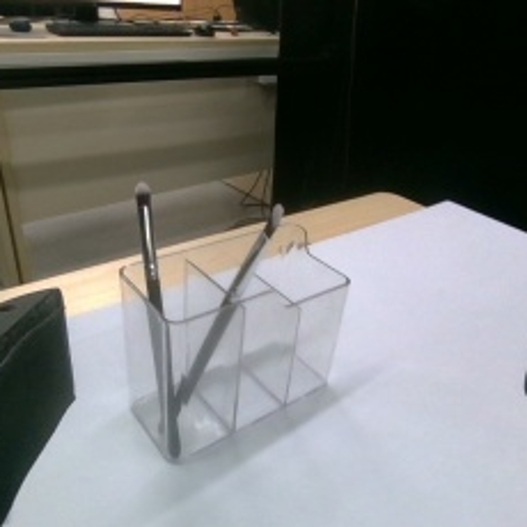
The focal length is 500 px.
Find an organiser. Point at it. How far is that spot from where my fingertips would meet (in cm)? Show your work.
Where the fingertips would meet: at (293, 307), depth: about 11.4 cm
Organiser: at (239, 337), depth: about 26.2 cm
Forward = object depth - fingertip depth = 26.2 - 11.4 = 14.8 cm
Right of the fingertips: about -1.6 cm
Down from the fingertips: about 2.6 cm
Distance = sqrt(forward^2 + right^2 + down^2) = sqrt(14.8^2 + (-1.6)^2 + 2.6^2) = 15.1 cm
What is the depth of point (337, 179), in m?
1.620
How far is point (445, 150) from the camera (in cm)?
127.7
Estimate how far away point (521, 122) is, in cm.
110.2
